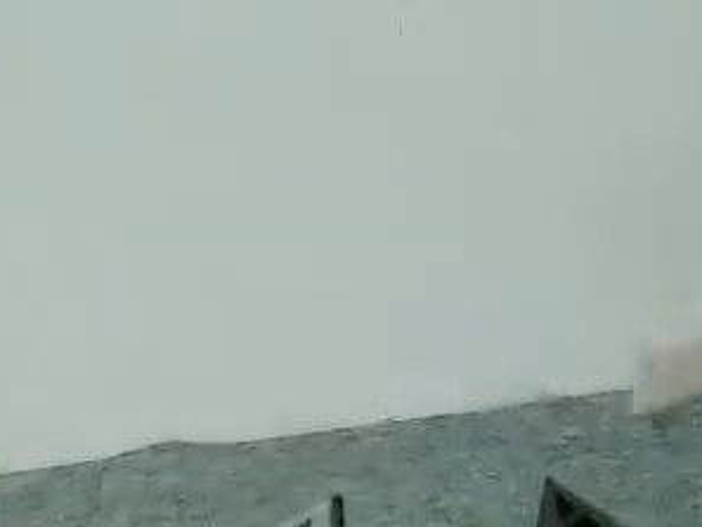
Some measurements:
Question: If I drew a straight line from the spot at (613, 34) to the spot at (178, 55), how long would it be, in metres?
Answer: 0.178

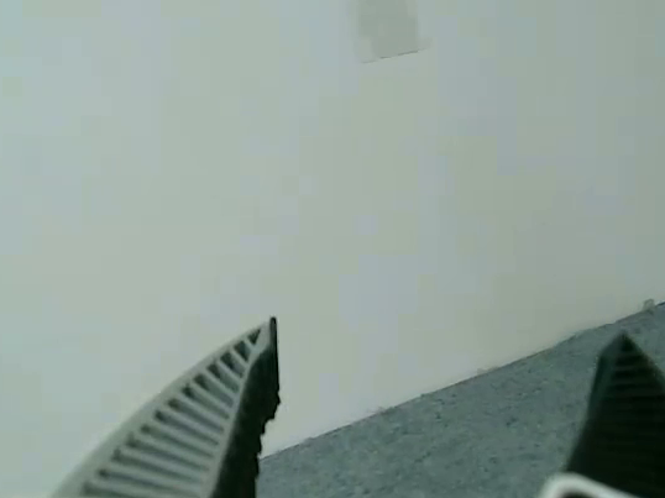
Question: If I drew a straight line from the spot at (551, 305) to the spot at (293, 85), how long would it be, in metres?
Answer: 0.340

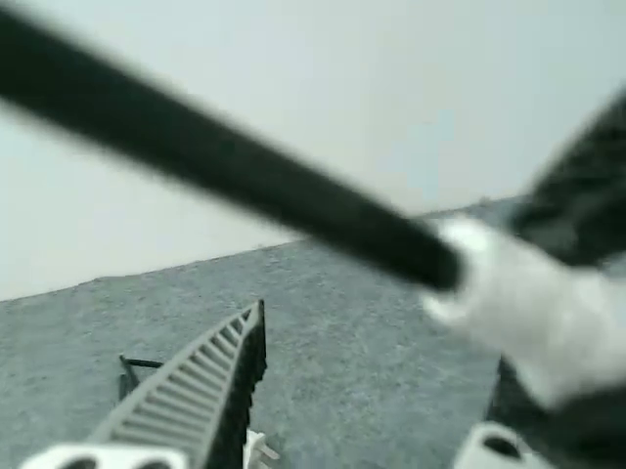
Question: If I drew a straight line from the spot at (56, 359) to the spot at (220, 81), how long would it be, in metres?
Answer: 0.296

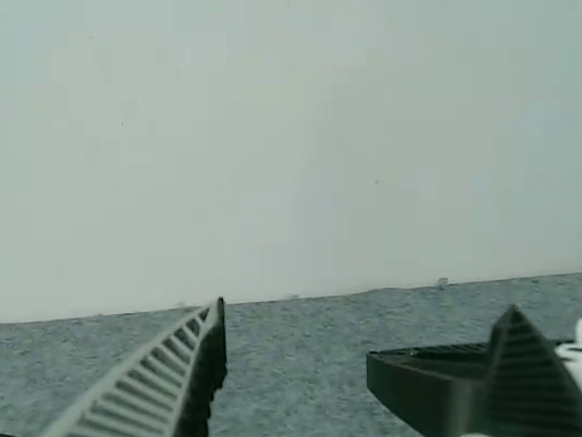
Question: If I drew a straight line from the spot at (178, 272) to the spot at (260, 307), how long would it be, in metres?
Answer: 0.089

